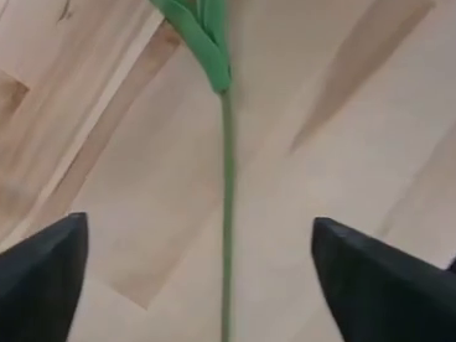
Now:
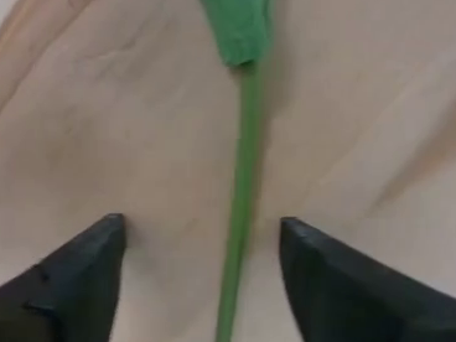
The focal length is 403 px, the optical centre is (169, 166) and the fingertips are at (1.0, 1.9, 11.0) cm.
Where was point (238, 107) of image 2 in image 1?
[222, 108]
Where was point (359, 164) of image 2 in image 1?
[279, 129]
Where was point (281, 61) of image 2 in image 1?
[238, 89]
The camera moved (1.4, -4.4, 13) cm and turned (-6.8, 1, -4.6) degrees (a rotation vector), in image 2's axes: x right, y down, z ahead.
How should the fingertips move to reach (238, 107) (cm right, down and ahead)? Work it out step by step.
Match in image 1: (222, 108)
Lens distortion: small
Without the rotation = (222, 108) rotated by (6.8, -1, 4.6) degrees = (223, 63)
Parallax in y = 63 - 107 = -44 px
Pixels from centre = 63 - 166 = -103 px
Depth = (focal length · move down - pixels from centre · move ahead) / parallax = (403 · (-4.4) - (-103) · 13) / (-44) = (-1773.2 - (-1339)) / (-44) = -434.2 / (-44) = 9.9 cm
Right of the camera = (x - centre x) · depth / focal length = (238 - 169) · 9.9 / 403 = 1.7 cm
Down from the camera = (y - centre y) · depth / focal length = (107 - 166) · 9.9 / 403 = -1.4 cm
Offset = (right, down, depth) - fingertips = (1.7, -1.4, 9.9) - (1.0, 1.9, 11.0) = (0.7, -3.3, -1.1) cm
Between the fingers? no
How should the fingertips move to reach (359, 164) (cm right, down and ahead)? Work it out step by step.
Match in image 1: (279, 129)
Lens distortion: small
Without the rotation = (279, 129) rotated by (6.8, -1, 4.6) degrees = (278, 89)
Parallax in x = 278 - 359 = -81 px
Pixels from centre = 278 - 169 = 109 px
Depth = (focal length · move right - pixels from centre · move ahead) / parallax = (403 · 1.4 - 109 · 13) / (-81) = (564.2 - 1417) / (-81) = -852.8 / (-81) = 10.5 cm
Right of the camera = (x - centre x) · depth / focal length = (359 - 169) · 10.5 / 403 = 5.0 cm
Down from the camera = (y - centre y) · depth / focal length = (164 - 166) · 10.5 / 403 = -0.1 cm
Offset = (right, down, depth) - fingertips = (5.0, -0.1, 10.5) - (1.0, 1.9, 11.0) = (4.0, -2.0, -0.5) cm
Between the fingers? no
